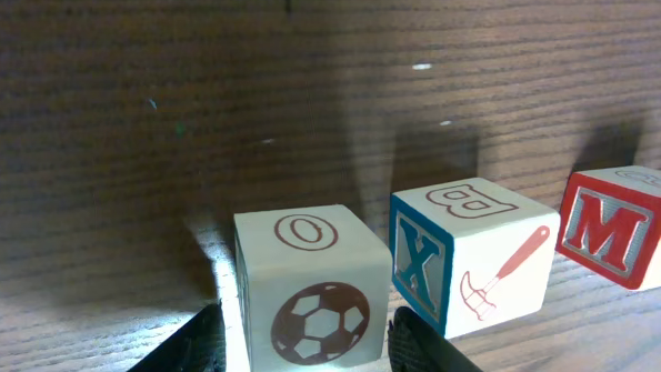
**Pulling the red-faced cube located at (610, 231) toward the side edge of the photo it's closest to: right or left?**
right

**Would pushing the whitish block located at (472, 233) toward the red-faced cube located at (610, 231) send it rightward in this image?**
yes

